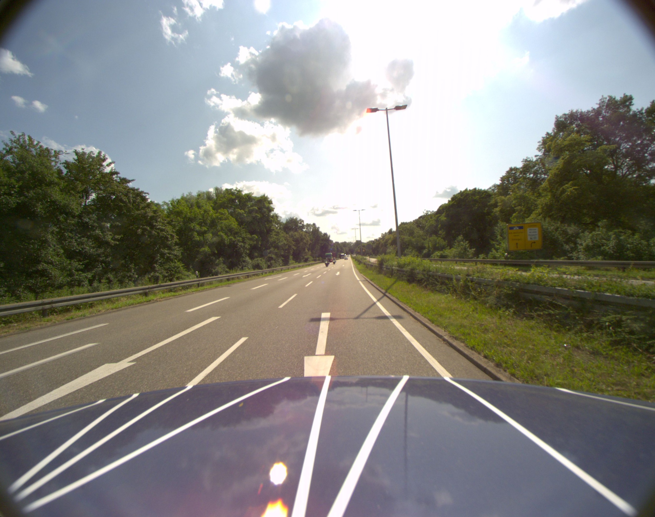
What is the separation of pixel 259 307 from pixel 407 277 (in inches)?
276

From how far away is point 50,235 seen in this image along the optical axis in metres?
10.8

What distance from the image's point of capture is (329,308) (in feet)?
25.9

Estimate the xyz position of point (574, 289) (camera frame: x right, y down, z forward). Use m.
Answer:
(4.22, 0.49, 3.96)

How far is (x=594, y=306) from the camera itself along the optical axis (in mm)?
3425

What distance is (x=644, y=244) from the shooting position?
13630mm

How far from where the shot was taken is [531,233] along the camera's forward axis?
19008 millimetres

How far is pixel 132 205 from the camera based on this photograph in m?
14.9

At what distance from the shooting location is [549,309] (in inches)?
159

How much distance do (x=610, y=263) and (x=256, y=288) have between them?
2246cm

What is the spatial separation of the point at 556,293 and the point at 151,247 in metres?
20.9

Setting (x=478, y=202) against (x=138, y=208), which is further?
(x=478, y=202)

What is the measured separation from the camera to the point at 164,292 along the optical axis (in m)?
13.3

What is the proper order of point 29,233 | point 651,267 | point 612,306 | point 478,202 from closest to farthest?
point 612,306, point 29,233, point 651,267, point 478,202

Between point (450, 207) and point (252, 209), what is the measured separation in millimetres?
48594

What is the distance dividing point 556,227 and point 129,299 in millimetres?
30142

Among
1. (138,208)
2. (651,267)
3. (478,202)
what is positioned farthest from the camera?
(478,202)

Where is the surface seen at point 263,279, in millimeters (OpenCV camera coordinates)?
(-6662, 1879, 23590)

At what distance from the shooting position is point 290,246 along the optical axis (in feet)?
171

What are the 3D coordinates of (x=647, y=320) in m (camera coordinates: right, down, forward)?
(3.97, 0.74, 2.87)

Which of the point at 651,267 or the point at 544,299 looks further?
the point at 651,267

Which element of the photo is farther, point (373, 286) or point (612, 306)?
point (373, 286)

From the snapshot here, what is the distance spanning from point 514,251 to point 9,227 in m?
29.9
